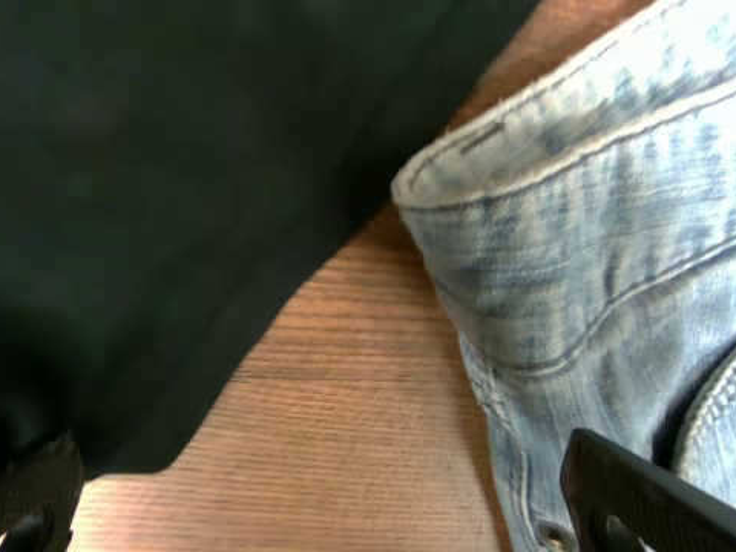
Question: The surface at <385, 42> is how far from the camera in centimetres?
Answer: 10.8cm

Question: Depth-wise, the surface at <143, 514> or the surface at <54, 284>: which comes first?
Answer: The surface at <54, 284>

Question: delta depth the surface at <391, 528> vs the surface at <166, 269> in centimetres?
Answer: 3.8cm

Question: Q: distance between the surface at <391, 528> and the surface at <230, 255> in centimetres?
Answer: 9.4cm

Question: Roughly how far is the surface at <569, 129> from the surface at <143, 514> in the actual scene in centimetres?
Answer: 14.3cm

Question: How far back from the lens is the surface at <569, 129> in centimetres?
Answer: 12.1cm

